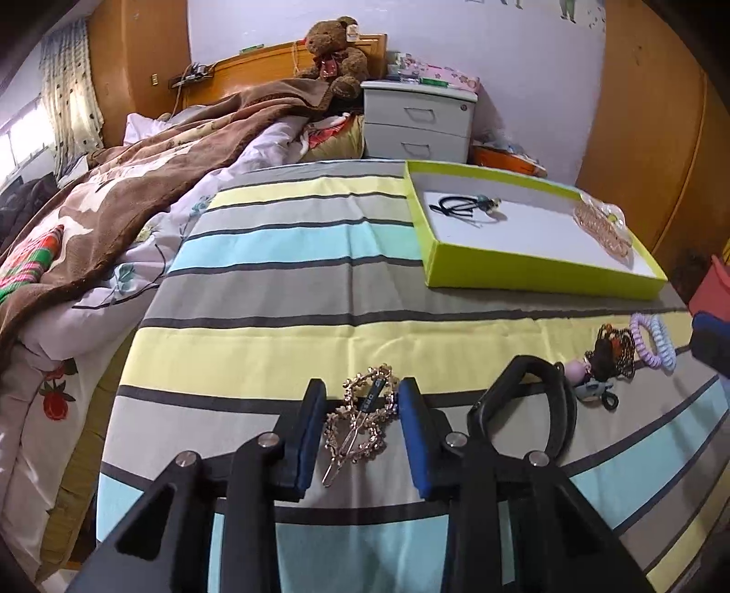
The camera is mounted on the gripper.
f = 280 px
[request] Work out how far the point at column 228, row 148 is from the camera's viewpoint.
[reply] 0.570 m
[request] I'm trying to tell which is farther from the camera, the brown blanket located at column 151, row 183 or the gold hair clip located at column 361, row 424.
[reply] the brown blanket
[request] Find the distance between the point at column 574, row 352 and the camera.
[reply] 0.144 m
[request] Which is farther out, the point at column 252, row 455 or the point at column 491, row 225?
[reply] the point at column 491, row 225
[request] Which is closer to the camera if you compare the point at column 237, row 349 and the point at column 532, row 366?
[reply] the point at column 532, row 366
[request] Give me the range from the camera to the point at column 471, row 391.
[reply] 0.132 m
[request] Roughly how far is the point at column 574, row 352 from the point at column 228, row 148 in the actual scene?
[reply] 0.782 m
